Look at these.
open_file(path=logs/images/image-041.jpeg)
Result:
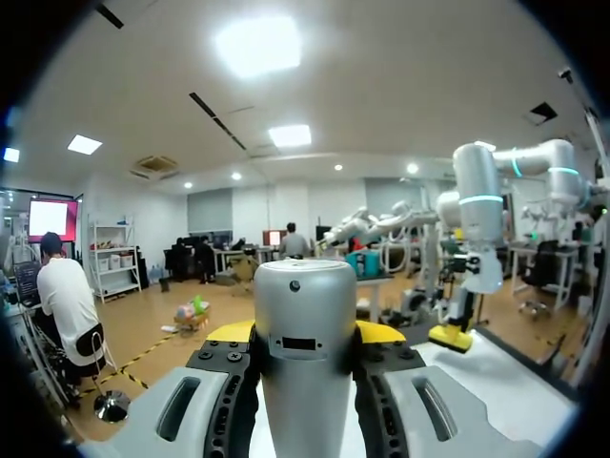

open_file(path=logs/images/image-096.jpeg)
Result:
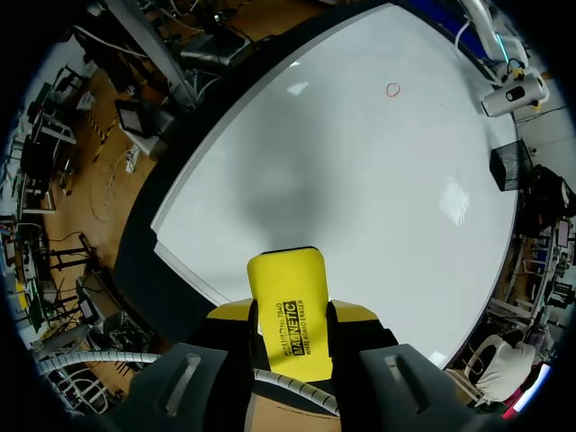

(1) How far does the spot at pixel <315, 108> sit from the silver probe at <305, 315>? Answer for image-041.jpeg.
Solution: 2.68 metres
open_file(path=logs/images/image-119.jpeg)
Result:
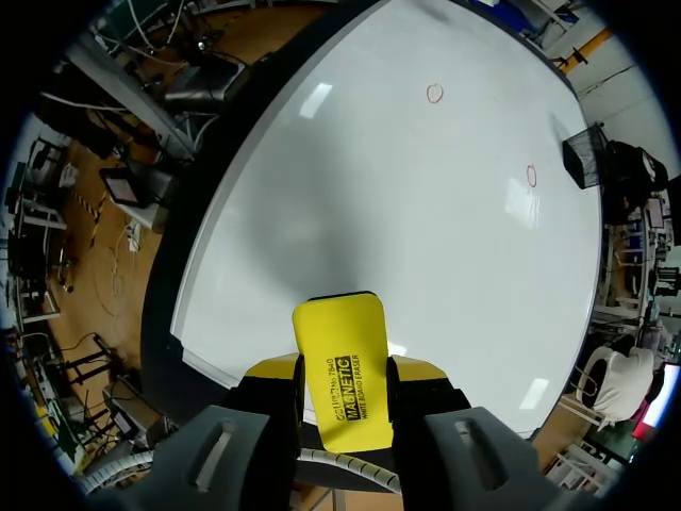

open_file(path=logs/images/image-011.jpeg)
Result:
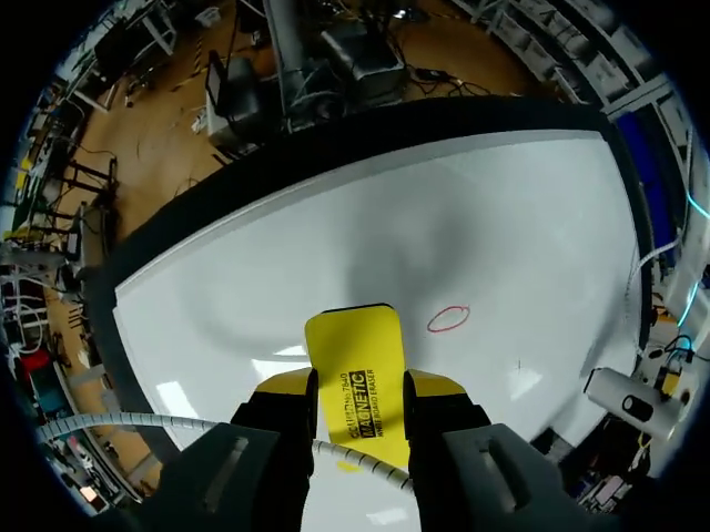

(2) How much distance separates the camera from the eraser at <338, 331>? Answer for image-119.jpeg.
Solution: 0.10 metres
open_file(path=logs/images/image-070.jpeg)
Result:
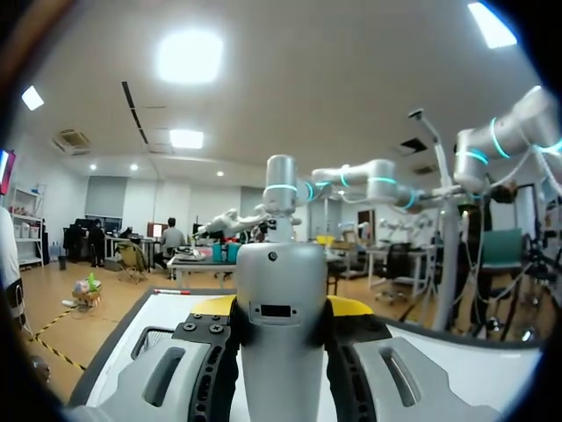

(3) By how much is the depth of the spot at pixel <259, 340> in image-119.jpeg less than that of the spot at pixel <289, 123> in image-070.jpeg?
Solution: 2.35 metres
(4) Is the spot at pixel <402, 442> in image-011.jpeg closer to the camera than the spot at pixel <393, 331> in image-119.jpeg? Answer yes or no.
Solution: yes
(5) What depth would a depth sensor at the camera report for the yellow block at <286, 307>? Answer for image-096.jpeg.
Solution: 0.10 metres
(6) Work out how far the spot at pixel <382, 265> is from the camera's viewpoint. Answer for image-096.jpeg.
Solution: 0.20 metres
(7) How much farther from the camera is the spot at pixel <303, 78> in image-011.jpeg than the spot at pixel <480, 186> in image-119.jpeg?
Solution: 0.42 metres
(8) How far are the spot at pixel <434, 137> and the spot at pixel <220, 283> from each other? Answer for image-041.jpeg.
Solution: 5.25 metres
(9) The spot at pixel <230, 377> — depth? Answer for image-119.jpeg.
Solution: 0.18 metres
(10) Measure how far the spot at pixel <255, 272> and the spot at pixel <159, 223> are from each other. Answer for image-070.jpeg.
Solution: 4.94 metres
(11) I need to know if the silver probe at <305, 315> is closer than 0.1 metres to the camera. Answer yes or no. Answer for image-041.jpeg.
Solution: yes
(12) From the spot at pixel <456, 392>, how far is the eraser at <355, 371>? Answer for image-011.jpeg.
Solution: 0.05 metres
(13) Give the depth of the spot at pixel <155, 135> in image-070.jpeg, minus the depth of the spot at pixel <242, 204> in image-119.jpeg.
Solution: 2.27 metres
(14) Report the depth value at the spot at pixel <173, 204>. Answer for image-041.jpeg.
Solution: 4.75 metres
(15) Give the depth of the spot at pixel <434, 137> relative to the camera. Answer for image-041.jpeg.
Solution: 2.69 metres
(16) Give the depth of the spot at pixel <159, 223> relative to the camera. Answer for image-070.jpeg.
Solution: 3.89 metres
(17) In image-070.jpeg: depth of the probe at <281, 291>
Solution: 0.08 metres
